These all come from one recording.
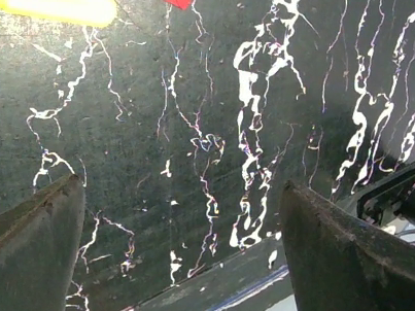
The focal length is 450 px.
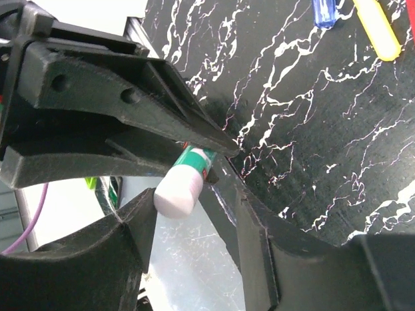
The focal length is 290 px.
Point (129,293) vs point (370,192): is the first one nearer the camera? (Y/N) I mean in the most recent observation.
Y
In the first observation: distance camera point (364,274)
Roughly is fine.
8 cm
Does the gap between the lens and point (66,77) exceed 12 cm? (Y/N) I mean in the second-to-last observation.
Y
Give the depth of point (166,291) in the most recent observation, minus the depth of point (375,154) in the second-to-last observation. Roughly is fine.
25 cm
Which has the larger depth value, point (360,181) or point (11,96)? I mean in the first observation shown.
point (360,181)
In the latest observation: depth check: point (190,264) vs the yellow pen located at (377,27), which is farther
point (190,264)
